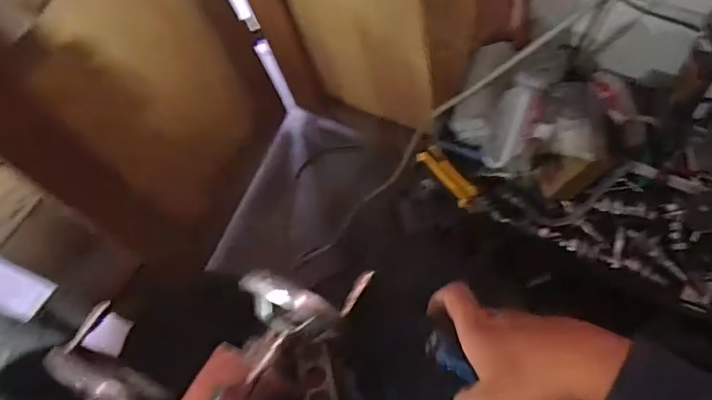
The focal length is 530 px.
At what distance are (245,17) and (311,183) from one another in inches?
16.38

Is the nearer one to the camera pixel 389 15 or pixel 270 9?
pixel 389 15

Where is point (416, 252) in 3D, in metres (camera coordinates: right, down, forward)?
(0.107, 0.091, 0.891)

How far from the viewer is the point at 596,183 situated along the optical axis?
661 mm

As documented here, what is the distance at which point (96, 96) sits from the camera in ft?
3.48

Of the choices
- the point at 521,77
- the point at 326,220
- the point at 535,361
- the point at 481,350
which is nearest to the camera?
the point at 535,361

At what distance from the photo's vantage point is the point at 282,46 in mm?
1369

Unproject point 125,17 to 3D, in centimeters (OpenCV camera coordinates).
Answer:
(-38.8, -31.4, 106.4)

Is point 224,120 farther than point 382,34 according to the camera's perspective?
Yes

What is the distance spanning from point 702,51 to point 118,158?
101.3cm

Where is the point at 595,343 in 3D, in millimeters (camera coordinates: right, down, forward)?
(152, 90, 306)

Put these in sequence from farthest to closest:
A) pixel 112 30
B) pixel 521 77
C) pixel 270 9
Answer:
pixel 270 9, pixel 112 30, pixel 521 77

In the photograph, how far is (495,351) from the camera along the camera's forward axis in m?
0.35

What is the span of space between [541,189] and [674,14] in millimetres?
299

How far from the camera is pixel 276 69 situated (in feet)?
4.83

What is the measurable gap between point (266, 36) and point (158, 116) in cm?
34.4

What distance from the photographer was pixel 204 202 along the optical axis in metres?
1.28

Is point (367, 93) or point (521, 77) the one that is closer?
point (521, 77)

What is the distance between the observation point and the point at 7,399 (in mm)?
699

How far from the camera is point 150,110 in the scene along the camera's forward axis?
45.26 inches

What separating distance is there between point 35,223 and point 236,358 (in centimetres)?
56.5

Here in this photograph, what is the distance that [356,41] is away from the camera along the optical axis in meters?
1.22

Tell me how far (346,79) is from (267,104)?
0.809 feet
